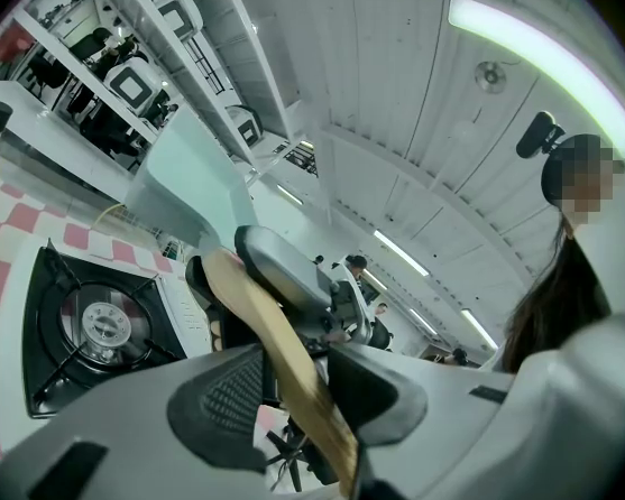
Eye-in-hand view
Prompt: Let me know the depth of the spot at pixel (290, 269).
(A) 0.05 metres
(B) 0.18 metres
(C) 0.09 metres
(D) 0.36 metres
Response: C

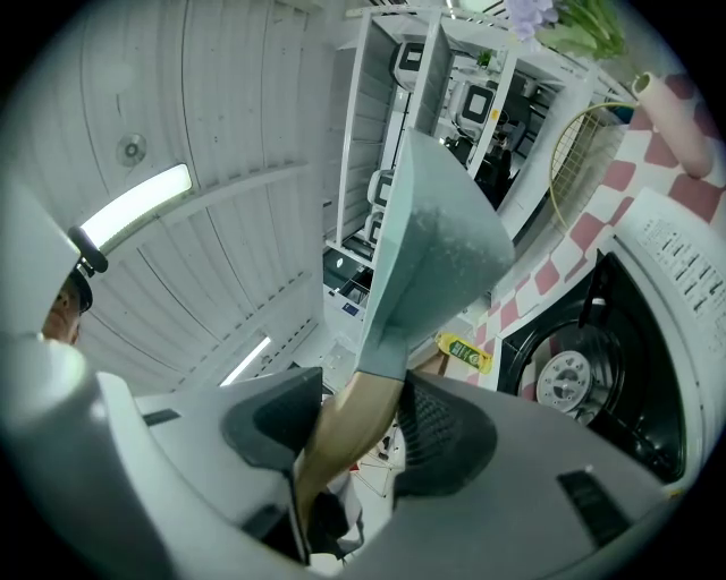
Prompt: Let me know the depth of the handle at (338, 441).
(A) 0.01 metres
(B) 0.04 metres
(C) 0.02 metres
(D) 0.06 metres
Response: D

